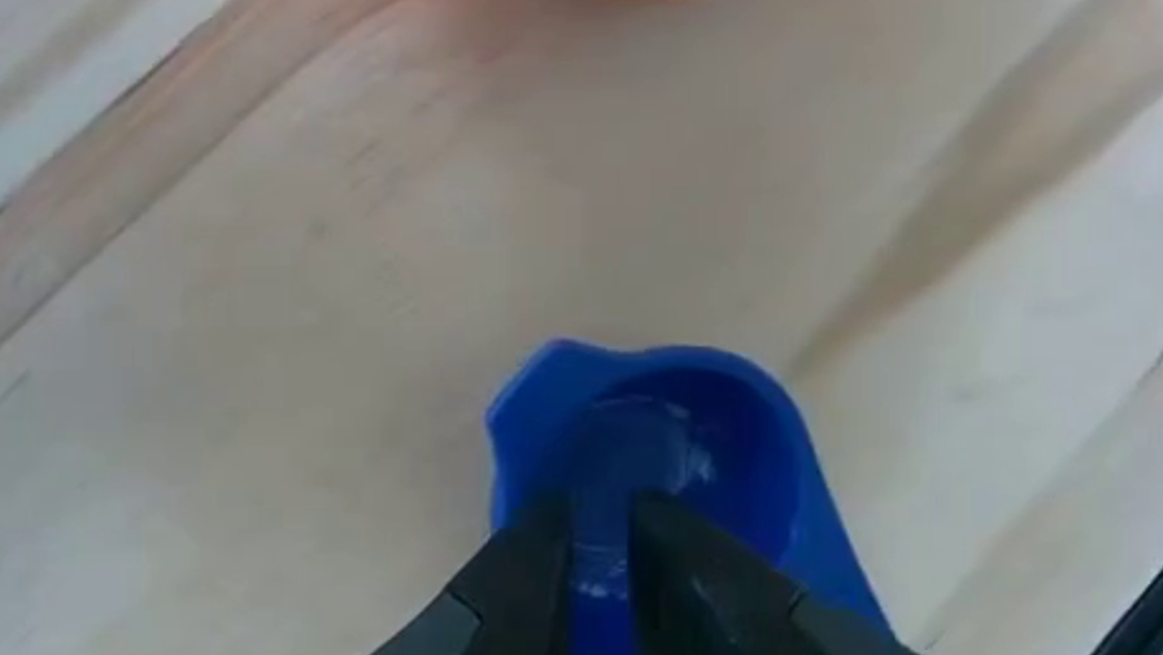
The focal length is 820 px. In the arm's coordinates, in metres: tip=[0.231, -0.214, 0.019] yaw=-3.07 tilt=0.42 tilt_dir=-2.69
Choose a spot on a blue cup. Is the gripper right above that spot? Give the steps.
Blue cup: pixel (663, 418)
Going straight down, the gripper lands at: (549, 484)
Gap right in the image ~ 0.022 m
Gap up in the image ~ 0.007 m
Image right, in the arm's axes = (cos(yaw), sin(yaw)) = (cos(-3.07), sin(-3.07)) = (-0.997, -0.072)
Image up, in the arm's axes = (-sin(yaw), cos(yaw)) = (0.072, -0.997)
Move = gap right * image right + gap up * image up = 0.022 * (-0.997, -0.072) + 0.007 * (0.072, -0.997) = (-0.021, -0.009) m
Goal = tip + move = (0.231, -0.214) + (-0.021, -0.009) = (0.210, -0.223) m
Distance to move = sqrt((-0.021)**2 + (-0.009)**2) = 0.023 m
Lined up (within 0.02 m)? 0.023 >= 0.02, so no
